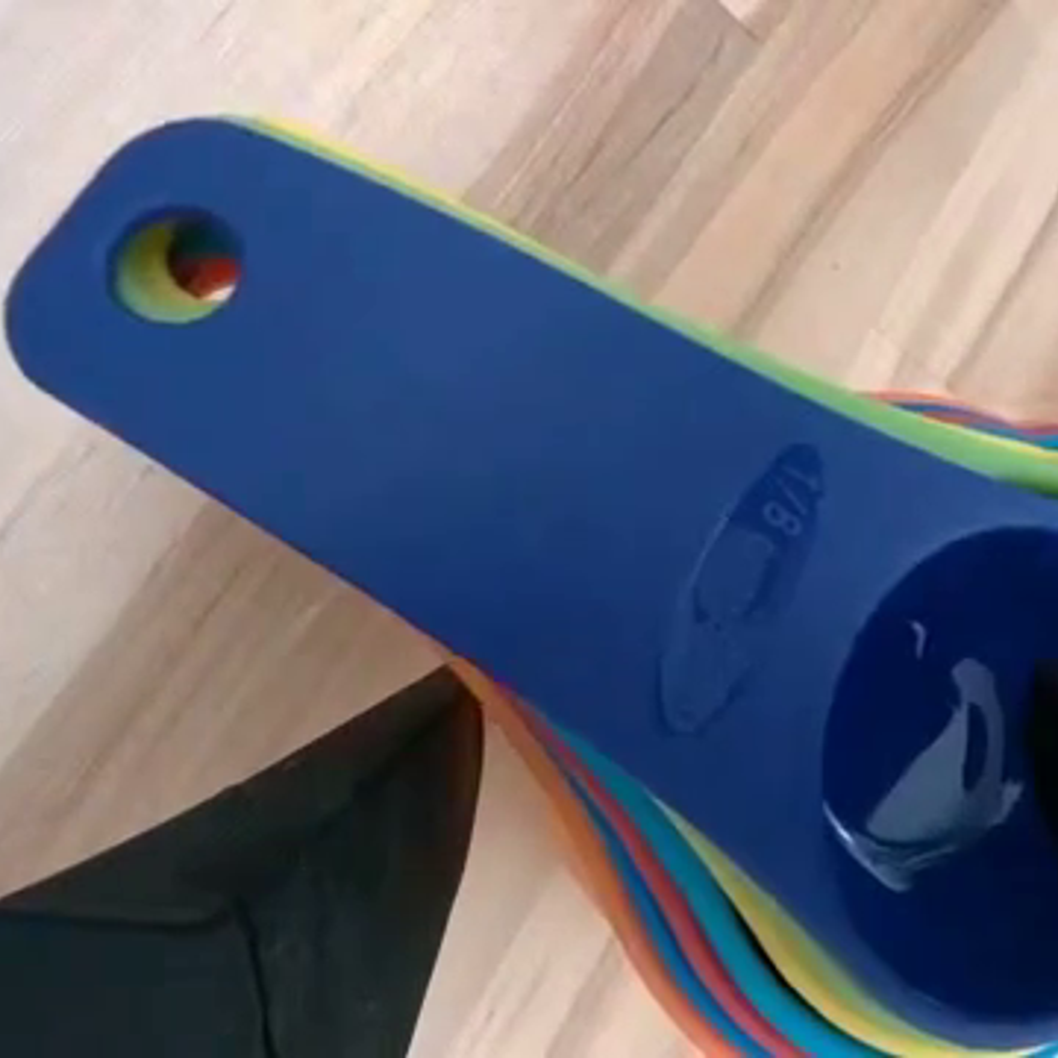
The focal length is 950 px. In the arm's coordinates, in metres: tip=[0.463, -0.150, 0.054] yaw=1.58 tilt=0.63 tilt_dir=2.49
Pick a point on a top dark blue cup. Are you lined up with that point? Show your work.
Top dark blue cup: at (921, 733)
Where the gripper would land if lowered vertically: (766, 697)
Offset right in the image ≈ 0.012 m
Offset up in the image ≈ -0.003 m
Image right, in the arm's axes = (cos(yaw), sin(yaw)) = (cos(1.58), sin(1.58)) = (-0.009, 1.000)
Image up, in the arm's axes = (-sin(yaw), cos(yaw)) = (-1.000, -0.009)
Move = offset right × image right + offset up × image up = 0.012 × (-0.009, 1.000) + (-0.003) × (-1.000, -0.009) = (0.003, 0.012) m
Target = tip + move = (0.463, -0.150) + (0.003, 0.012) = (0.466, -0.138) m
Length of the move = √(0.003² + 0.012²) = 0.012 m
Lined up (within 0.02 m)? 0.012 < 0.02, so yes
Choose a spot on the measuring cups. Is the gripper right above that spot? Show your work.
Measuring cups: at (621, 559)
Where the gripper would land if lowered vertically: (766, 697)
Offset right in the image ≈ -0.025 m
Offset up in the image ≈ 0.013 m
Image right, in the arm's axes = (cos(yaw), sin(yaw)) = (cos(1.58), sin(1.58)) = (-0.009, 1.000)
Image up, in the arm's axes = (-sin(yaw), cos(yaw)) = (-1.000, -0.009)
Move = offset right × image right + offset up × image up = -0.025 × (-0.009, 1.000) + 0.013 × (-1.000, -0.009) = (-0.013, -0.025) m
Target = tip + move = (0.463, -0.150) + (-0.013, -0.025) = (0.450, -0.175) m
Length of the move = √((-0.013)² + (-0.025)²) = 0.028 m
Lined up (within 0.02 m)? 0.028 ≥ 0.02, so no
